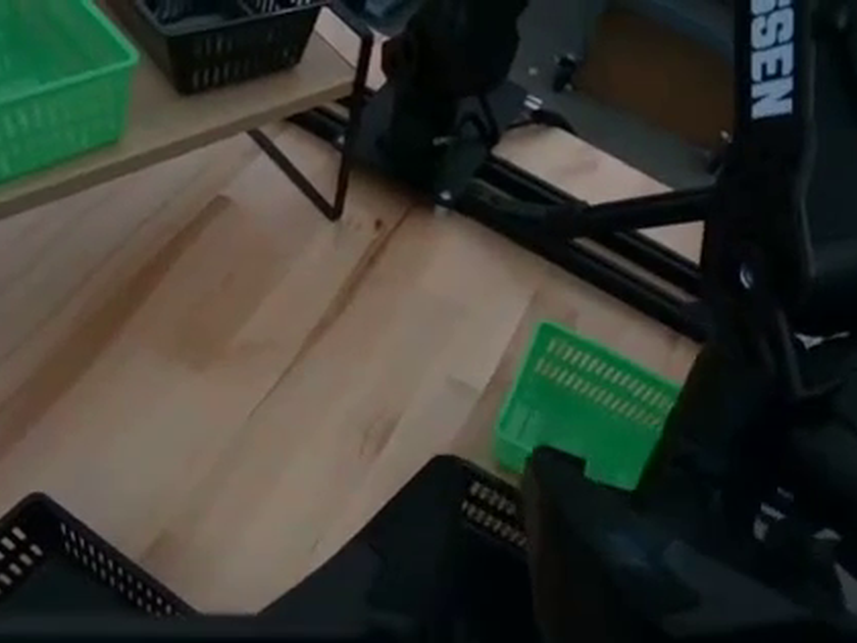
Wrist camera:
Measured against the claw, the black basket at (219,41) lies left.
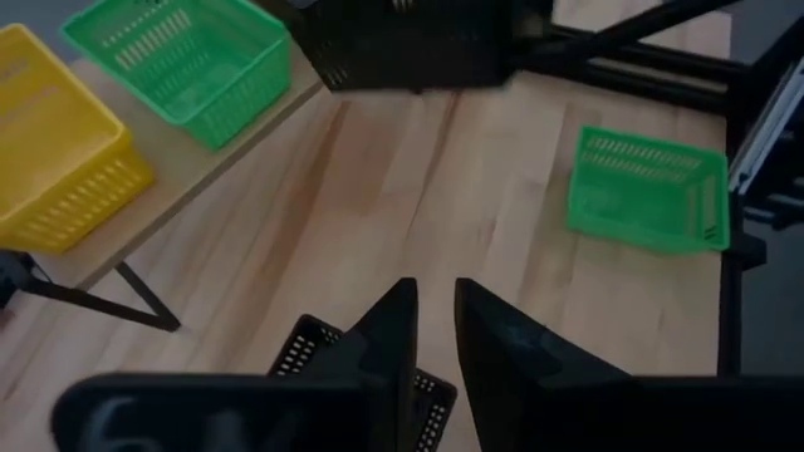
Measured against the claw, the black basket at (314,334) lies left.
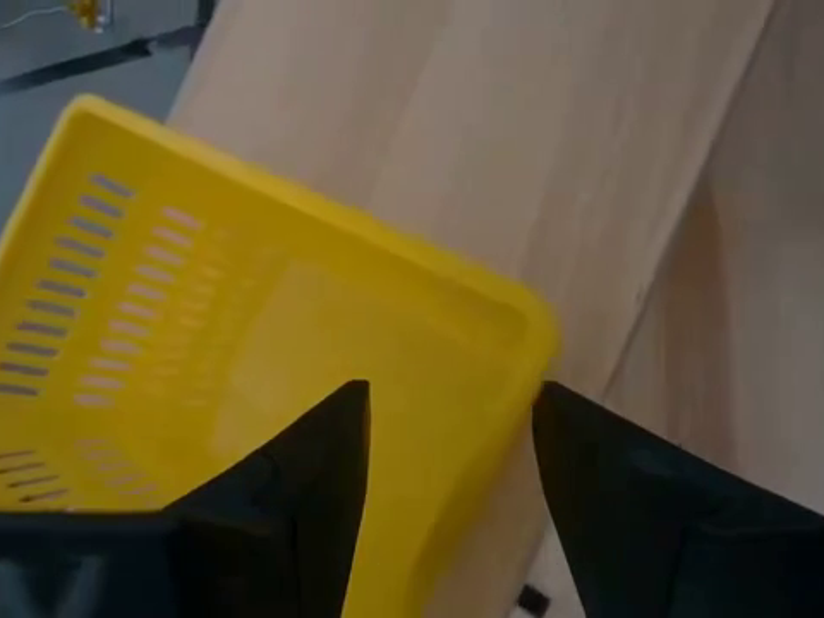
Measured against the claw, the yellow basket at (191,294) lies left.
